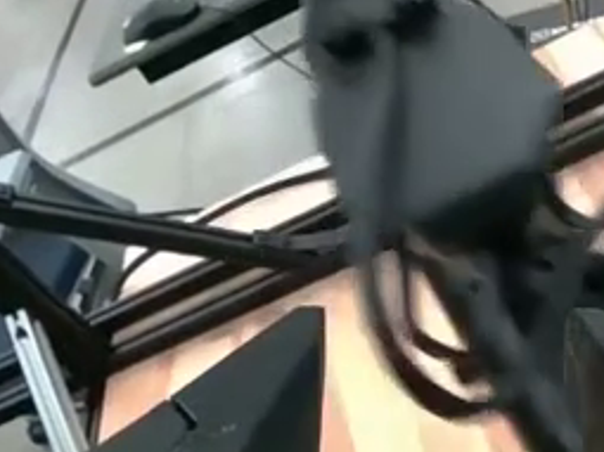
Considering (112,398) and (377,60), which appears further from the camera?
(112,398)

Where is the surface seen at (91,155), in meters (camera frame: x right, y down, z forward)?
(-0.786, -0.270, 2.987)

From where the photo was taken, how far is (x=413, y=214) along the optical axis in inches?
7.93

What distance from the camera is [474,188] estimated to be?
195mm

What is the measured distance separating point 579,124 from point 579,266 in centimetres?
41.9

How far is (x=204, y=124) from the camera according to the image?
274.2 cm

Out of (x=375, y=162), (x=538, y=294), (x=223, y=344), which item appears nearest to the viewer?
(x=375, y=162)

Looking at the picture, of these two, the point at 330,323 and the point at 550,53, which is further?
the point at 550,53

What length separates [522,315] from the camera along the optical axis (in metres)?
0.234

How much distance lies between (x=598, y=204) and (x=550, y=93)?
1.354 feet

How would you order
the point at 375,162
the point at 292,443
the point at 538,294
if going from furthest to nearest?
the point at 538,294 → the point at 375,162 → the point at 292,443

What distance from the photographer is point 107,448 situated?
0.068 meters

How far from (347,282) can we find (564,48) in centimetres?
31.6

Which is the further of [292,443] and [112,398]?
[112,398]

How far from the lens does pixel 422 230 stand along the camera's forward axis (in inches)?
8.21

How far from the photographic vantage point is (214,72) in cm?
301.7

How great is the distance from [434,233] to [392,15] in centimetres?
6.1

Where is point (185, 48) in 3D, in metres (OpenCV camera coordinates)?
(-0.156, -0.244, 1.069)

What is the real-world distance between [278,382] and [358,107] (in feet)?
0.447

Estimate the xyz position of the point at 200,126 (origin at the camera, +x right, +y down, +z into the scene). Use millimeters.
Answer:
(-349, -350, 2739)

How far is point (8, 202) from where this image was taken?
0.599m

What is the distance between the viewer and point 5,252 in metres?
0.638

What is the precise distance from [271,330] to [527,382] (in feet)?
0.501
